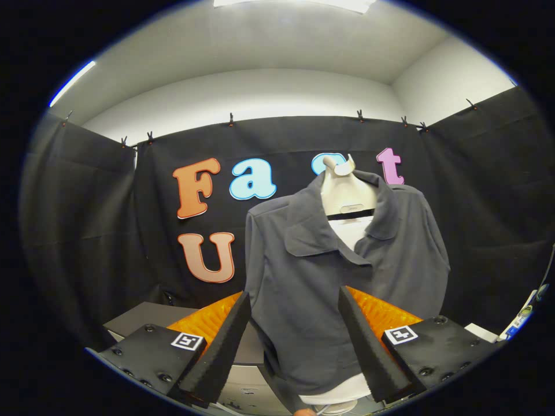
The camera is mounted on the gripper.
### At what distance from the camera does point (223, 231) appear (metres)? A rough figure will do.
~1.00 metres

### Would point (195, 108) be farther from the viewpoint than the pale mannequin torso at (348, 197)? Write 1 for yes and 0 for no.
1

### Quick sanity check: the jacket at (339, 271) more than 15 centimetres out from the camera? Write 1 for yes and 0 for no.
1

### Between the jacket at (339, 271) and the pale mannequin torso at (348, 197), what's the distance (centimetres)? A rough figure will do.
~17 centimetres

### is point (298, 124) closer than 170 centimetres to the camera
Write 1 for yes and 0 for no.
1

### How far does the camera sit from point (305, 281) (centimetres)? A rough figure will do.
~32 centimetres

